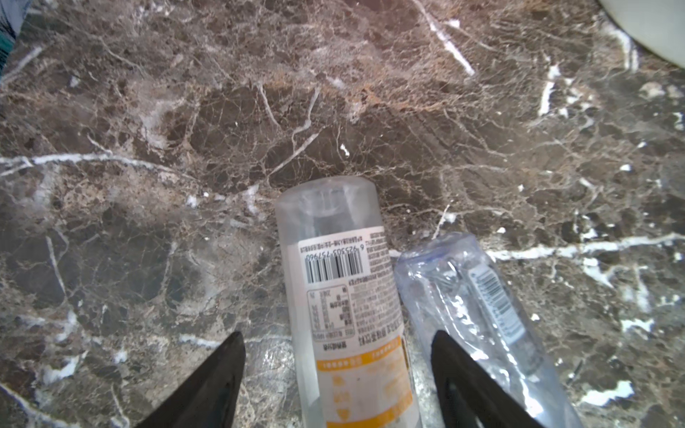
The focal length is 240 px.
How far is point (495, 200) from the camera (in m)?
0.164
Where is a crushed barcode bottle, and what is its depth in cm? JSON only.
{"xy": [355, 382], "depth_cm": 9.8}
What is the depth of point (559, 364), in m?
0.148
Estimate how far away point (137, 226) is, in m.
0.172
